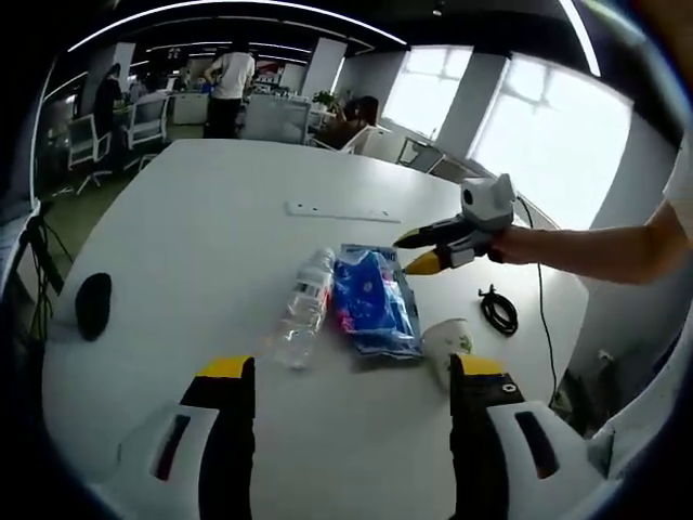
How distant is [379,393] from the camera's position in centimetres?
23.2

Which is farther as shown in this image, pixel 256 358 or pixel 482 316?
pixel 482 316

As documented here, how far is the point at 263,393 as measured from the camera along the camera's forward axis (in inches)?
7.59

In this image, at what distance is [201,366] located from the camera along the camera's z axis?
7.30 inches

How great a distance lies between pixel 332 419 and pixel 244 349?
0.124 metres

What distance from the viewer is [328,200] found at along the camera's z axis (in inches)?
21.99

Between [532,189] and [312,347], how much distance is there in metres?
2.661

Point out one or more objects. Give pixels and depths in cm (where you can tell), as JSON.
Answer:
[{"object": "bottle", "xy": [301, 309], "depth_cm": 23.3}, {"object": "black mouse", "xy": [94, 304]}, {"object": "coiled cable", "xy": [498, 311]}, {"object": "power strip", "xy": [340, 211], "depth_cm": 53.3}, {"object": "white cup", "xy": [446, 346], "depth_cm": 25.5}]

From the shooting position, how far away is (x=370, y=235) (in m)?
0.493

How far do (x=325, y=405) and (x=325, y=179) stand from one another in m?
0.610

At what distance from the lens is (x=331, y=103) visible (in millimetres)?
3020

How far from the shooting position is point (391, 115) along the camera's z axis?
3849mm

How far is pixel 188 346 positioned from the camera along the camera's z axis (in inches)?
7.68

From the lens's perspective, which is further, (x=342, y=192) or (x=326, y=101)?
(x=326, y=101)

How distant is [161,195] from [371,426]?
1.911 ft

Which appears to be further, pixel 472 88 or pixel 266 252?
pixel 472 88

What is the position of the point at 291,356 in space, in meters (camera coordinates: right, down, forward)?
(-0.067, 0.109, 0.230)

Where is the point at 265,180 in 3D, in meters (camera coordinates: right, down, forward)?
(-0.231, -0.207, 0.552)
